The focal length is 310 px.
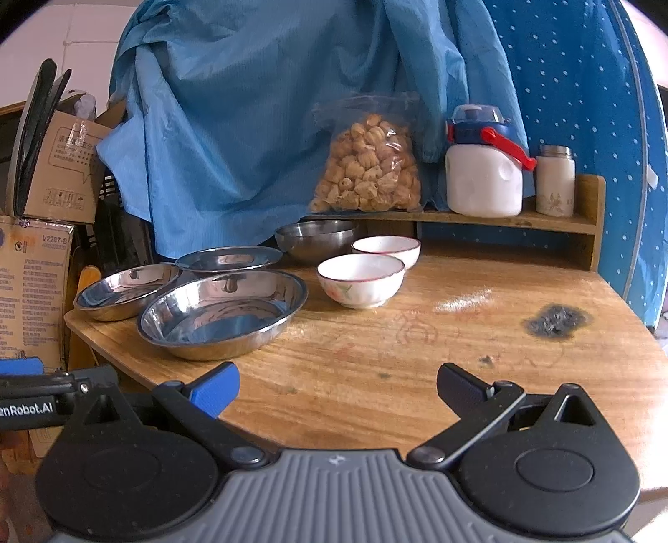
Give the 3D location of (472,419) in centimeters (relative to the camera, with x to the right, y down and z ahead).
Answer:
(3.4, 3.2, 6.8)

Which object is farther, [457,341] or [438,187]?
[438,187]

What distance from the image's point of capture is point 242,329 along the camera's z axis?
25.6 centimetres

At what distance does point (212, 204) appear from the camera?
551mm

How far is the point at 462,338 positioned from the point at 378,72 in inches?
18.12

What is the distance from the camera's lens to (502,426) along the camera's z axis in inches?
2.63

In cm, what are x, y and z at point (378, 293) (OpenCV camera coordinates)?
(3.7, 0.2, 27.9)

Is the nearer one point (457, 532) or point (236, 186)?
point (457, 532)

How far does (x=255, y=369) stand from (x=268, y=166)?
432 mm

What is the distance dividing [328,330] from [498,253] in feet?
1.067

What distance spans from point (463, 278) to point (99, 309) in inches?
16.97

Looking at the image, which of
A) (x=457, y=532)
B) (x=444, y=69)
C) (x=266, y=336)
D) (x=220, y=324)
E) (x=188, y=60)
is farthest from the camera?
(x=188, y=60)

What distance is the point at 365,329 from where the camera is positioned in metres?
0.261

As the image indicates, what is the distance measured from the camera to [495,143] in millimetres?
318

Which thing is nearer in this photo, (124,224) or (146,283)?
(146,283)

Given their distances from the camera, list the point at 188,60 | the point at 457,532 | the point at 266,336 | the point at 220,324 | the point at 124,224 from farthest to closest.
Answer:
1. the point at 124,224
2. the point at 188,60
3. the point at 220,324
4. the point at 266,336
5. the point at 457,532

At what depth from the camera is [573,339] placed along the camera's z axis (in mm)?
203

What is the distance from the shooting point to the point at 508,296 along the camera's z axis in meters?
0.295

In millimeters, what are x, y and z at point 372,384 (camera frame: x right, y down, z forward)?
(22, 60, 192)

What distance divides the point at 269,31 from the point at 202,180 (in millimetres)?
300

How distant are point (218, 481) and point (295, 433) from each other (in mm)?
117

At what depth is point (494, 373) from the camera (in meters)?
0.185

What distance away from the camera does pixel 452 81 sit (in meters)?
0.351
